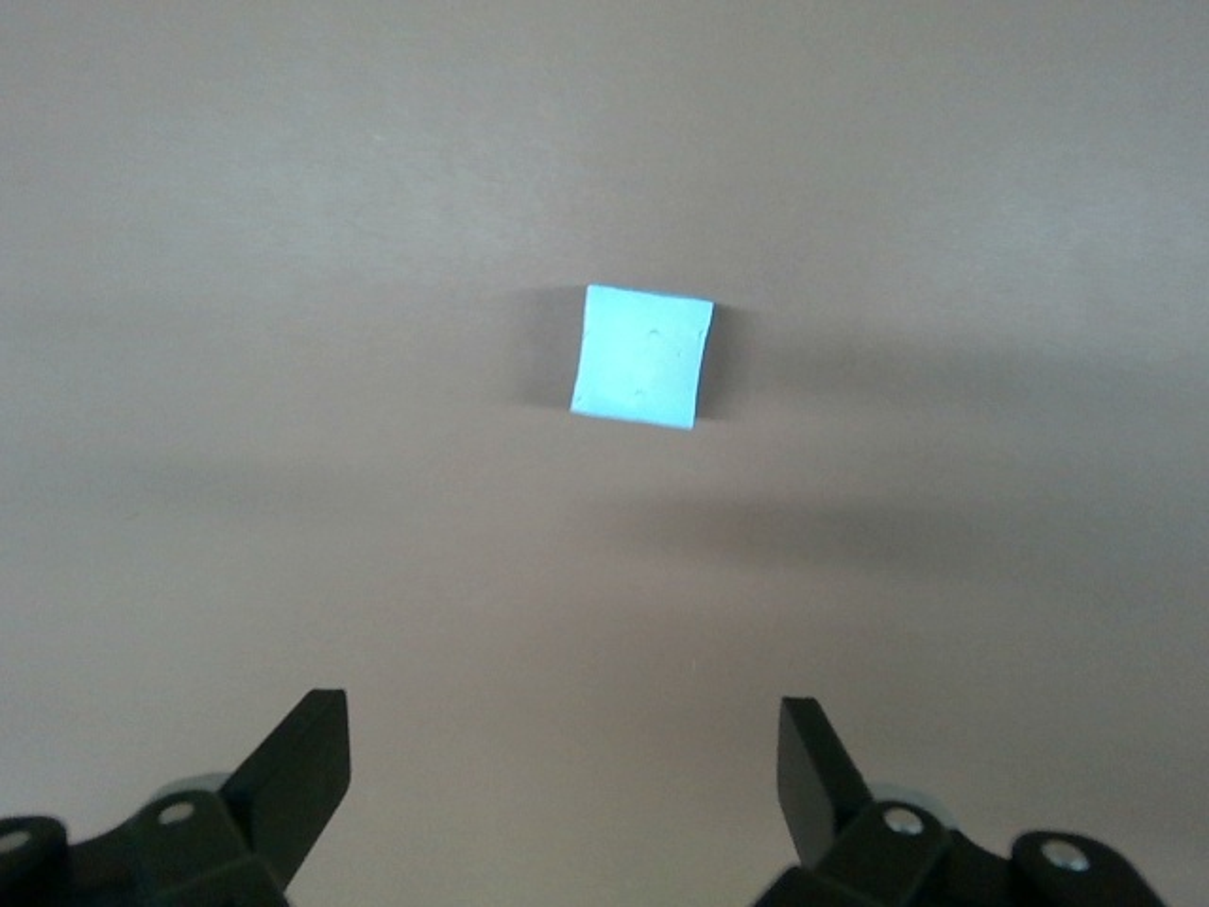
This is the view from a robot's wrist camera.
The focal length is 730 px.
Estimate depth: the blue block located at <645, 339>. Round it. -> Roughly 35 centimetres.
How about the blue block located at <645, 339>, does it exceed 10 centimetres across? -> No
